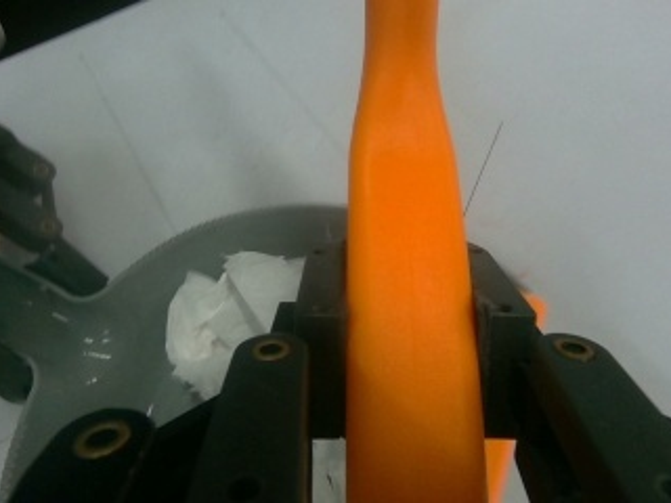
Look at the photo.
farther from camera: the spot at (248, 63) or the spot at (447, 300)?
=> The spot at (248, 63).
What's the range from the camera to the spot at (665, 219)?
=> 0.194 m.
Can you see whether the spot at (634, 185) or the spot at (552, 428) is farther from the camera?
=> The spot at (634, 185).
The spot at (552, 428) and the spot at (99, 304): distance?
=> 0.178 m.
